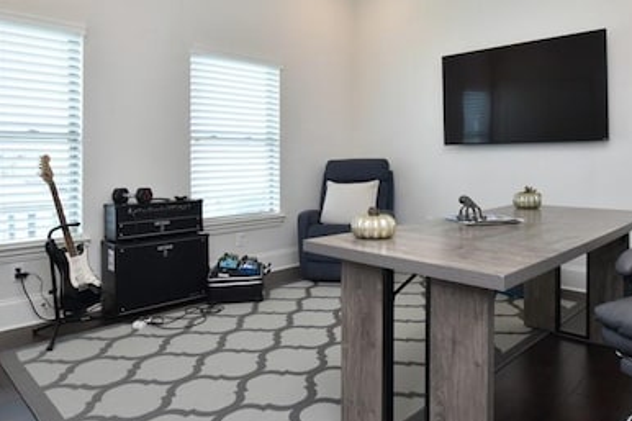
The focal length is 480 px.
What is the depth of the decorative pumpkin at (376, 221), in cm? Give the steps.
Endpoints: (350, 224), (396, 224)
Actual size: about 17.7 cm
Size in the image = 396 - 350 = 46 px
Depth = focal length * actual size / size in the image = 480 * 17.7 / 46 = 184.7 cm
